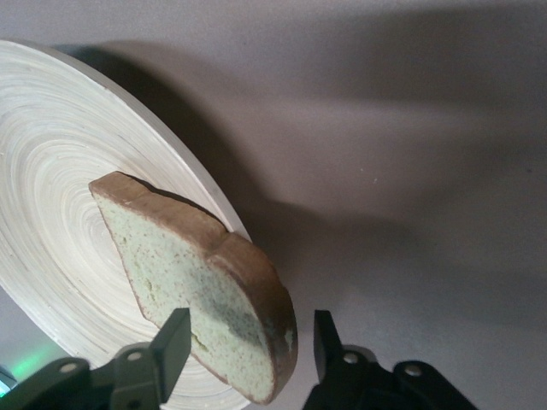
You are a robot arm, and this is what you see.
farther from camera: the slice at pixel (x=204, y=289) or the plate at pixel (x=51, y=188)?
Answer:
plate
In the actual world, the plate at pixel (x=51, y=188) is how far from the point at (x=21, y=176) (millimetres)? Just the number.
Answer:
25
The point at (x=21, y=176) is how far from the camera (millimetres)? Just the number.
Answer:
255
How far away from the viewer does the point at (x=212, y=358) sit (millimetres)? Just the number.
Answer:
190
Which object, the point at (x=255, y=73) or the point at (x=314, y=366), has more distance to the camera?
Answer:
point at (x=314, y=366)
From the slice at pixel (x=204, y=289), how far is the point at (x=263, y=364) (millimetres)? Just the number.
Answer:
44
